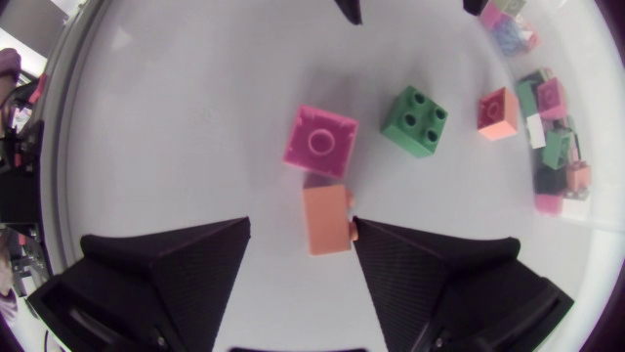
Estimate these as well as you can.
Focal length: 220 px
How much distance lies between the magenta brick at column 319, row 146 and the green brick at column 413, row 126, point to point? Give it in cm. 5.3 cm
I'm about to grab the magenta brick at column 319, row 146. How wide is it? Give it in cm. 3.1 cm
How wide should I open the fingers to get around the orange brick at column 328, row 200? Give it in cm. 1.8 cm
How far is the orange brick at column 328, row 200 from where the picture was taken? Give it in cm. 9.8 cm
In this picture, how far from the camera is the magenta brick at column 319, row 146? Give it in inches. 4.4 in
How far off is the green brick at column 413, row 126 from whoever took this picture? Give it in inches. 4.3 in
